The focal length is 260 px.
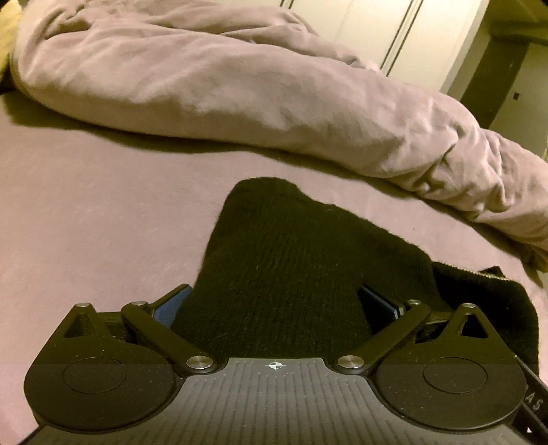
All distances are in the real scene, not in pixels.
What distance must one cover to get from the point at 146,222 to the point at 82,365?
0.426 feet

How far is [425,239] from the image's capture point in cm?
24.9

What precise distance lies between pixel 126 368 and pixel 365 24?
180.6 cm

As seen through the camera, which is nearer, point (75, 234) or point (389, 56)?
point (75, 234)

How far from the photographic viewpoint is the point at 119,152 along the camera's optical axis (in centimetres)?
21.2

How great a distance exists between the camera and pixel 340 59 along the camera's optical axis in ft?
1.394

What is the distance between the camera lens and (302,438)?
38mm

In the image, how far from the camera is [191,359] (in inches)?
2.47

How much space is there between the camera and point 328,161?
289 mm

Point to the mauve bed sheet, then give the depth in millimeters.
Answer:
(96, 212), 157 millimeters

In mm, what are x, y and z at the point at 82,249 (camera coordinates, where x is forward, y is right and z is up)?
(133, -125, -15)

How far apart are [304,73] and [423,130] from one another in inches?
6.56

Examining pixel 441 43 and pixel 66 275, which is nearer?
pixel 66 275

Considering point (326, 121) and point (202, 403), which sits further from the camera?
point (326, 121)

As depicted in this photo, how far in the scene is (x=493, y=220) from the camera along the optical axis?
29.7 centimetres

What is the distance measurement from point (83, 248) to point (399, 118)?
13.21 inches

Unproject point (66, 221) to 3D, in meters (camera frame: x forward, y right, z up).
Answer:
(0.142, -0.150, 0.004)

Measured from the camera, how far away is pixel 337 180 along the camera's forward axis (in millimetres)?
272
